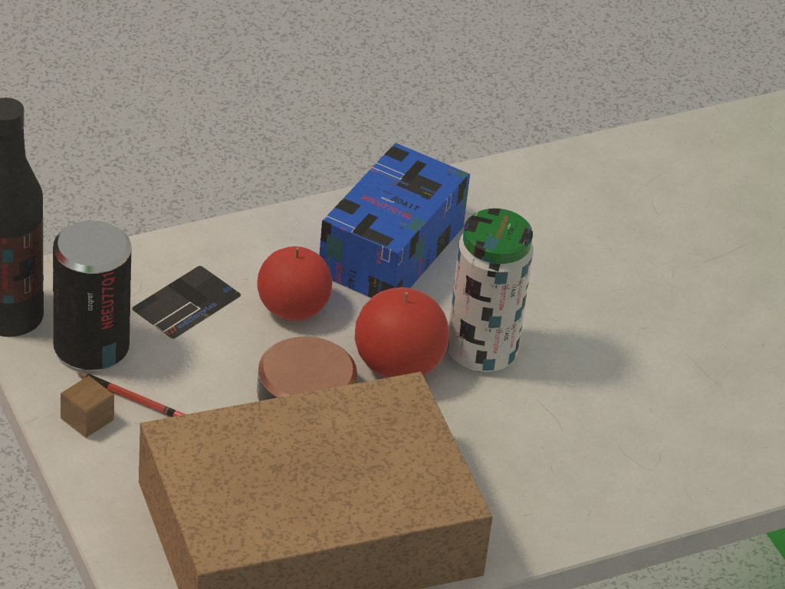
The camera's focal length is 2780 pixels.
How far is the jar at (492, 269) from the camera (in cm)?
254.3
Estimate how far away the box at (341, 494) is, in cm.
225.7
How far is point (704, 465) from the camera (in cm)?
238.5
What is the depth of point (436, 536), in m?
2.215
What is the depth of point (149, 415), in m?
2.376
